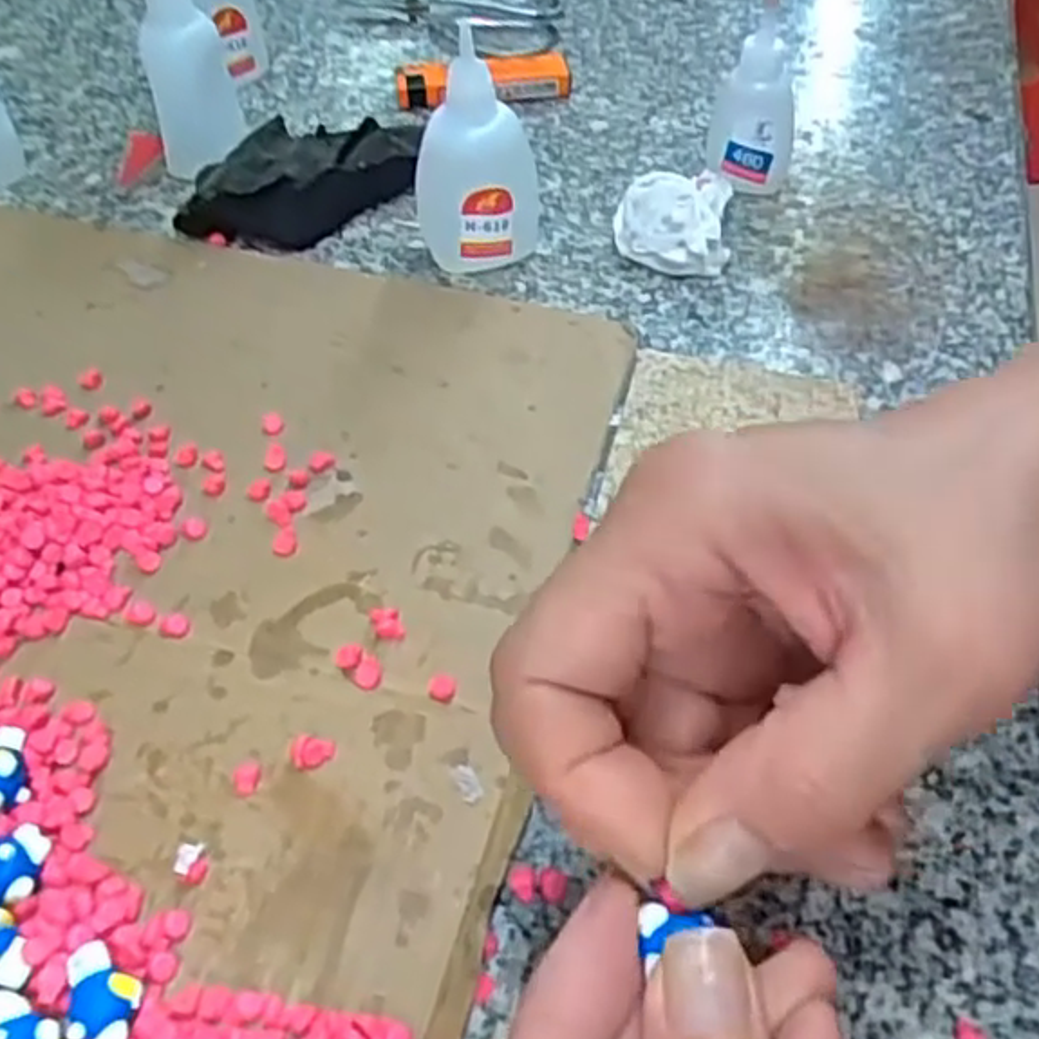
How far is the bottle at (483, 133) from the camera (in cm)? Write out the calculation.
Edges: (459, 22), (485, 272)
Real size parallel to the image plane ~ 9.2 cm
Apparent size = sqrt((485 - 459)**2 + (272 - 22)**2) = 251 px
Focal length ~ 1080 px
Distance = focal length * real size / apparent size = 1080 * 9.2 / 251 = 39.6 cm
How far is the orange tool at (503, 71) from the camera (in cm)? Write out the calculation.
Edges: (395, 89), (571, 74)
Real size parallel to the image plane ~ 8.2 cm
Apparent size = sqrt((571 - 395)**2 + (89 - 74)**2) = 177 px
Distance = focal length * real size / apparent size = 1080 * 8.2 / 177 = 50.0 cm
